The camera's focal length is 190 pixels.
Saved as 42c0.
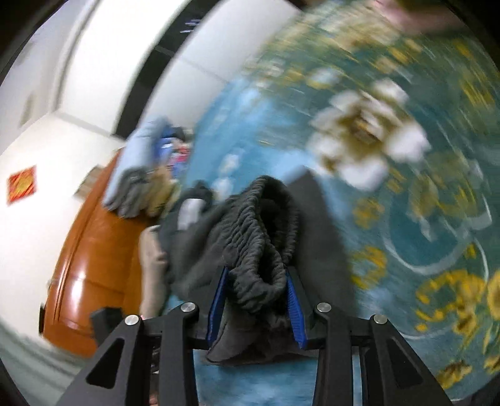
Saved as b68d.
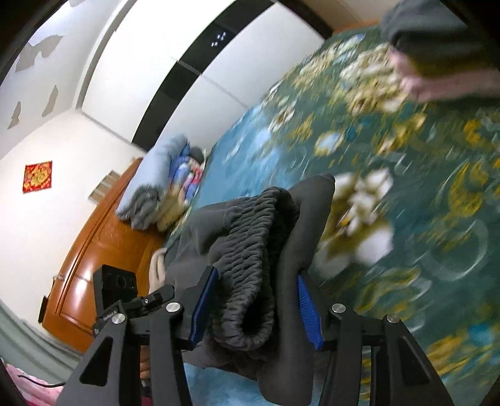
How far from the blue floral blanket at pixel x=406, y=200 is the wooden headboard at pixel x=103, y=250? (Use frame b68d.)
around 1.406 m
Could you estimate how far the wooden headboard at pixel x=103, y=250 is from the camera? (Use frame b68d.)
around 0.952 m
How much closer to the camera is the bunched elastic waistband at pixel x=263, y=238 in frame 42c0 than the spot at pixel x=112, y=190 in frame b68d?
1.130 m
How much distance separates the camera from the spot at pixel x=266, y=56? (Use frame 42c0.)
around 0.673 m
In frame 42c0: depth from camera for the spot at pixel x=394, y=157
around 0.127 m
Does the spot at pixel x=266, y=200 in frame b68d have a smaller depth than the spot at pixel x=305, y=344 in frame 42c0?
nope
